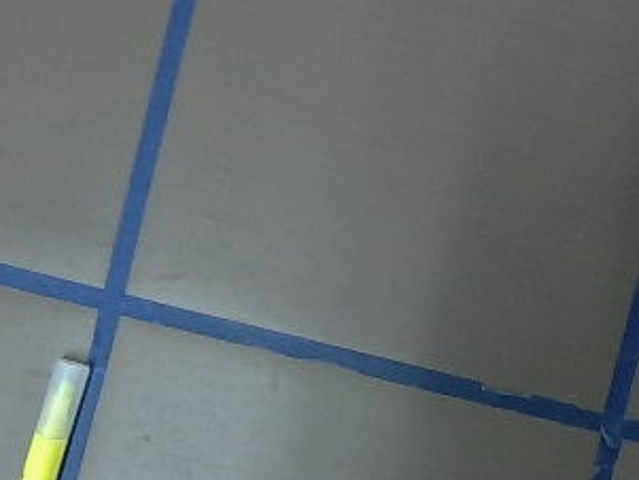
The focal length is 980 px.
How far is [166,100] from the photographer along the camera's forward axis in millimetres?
452

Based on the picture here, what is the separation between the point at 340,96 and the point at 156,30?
88mm

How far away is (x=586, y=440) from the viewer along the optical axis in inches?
17.80

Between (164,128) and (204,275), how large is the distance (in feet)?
0.226

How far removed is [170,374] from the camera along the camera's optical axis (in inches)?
17.74

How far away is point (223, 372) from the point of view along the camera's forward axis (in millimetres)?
451

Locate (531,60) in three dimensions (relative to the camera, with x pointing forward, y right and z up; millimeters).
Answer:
(454, 97, 82)

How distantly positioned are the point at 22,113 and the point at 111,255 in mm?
75

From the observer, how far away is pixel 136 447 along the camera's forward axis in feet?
1.477

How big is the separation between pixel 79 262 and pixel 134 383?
0.061 meters

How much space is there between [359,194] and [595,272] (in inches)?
4.54

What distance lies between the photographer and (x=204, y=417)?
0.451 meters

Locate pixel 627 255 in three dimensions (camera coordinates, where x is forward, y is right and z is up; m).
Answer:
(0.453, 0.143, -0.007)

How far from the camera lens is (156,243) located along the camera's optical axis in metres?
0.451

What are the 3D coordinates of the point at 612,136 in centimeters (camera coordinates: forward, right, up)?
(45.4, 13.5, 4.7)

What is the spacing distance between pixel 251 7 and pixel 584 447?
254mm

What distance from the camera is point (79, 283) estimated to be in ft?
1.478

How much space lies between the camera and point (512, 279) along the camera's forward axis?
1.485 feet
